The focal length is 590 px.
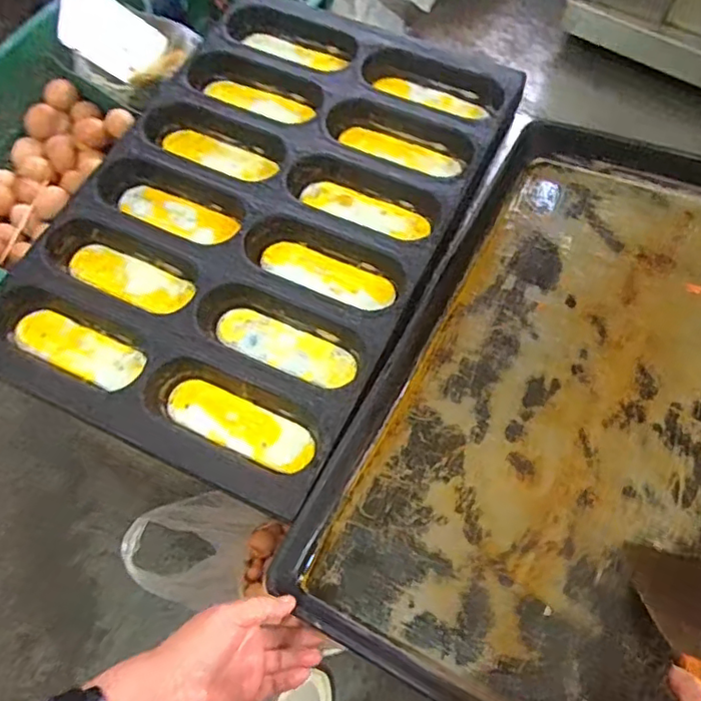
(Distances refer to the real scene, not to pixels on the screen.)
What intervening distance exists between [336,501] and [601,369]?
29.5cm

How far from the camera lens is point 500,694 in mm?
465

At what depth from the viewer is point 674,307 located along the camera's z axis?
0.600m

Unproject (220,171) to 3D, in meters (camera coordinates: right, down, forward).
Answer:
(-0.156, -0.215, 0.735)

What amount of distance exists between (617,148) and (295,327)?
17.26 inches

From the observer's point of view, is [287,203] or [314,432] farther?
[287,203]

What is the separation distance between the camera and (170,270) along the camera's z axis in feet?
2.264

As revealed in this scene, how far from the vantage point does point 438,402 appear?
0.601 m

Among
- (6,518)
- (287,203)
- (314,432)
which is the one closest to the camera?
(314,432)

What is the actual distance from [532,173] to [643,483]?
1.283 ft

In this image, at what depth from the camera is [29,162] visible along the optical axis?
0.947 metres

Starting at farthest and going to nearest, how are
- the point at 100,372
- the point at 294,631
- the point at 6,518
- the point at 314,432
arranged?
the point at 6,518 → the point at 100,372 → the point at 314,432 → the point at 294,631

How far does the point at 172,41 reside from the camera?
100.7 cm

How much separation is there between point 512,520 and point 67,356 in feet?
1.601

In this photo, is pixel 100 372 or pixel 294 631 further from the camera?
pixel 100 372

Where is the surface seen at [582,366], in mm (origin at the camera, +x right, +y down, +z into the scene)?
(237, 16, 590)

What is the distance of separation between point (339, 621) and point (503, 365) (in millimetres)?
296

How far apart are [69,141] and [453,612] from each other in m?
0.881

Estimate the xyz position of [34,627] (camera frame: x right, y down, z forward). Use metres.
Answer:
(-0.661, 0.583, 1.252)

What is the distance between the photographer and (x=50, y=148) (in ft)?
3.088

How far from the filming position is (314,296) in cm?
61.3

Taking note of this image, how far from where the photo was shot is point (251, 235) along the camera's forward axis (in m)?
0.677

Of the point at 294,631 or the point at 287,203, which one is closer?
the point at 294,631
